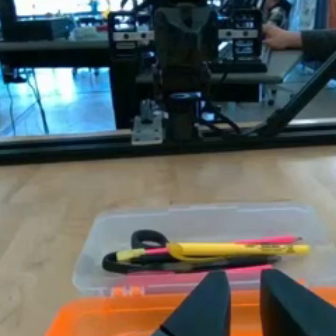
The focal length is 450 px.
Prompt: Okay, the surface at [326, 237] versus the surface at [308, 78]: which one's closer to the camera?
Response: Closer: the surface at [326, 237]

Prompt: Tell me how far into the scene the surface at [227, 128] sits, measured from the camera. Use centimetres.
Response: Close to 78.1 cm.

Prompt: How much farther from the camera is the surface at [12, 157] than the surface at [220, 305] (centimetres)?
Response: About 66.1 cm.

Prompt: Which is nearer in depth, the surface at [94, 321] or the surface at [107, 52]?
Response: The surface at [94, 321] is closer.

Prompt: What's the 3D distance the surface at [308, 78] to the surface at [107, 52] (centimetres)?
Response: Roughly 58.2 cm.

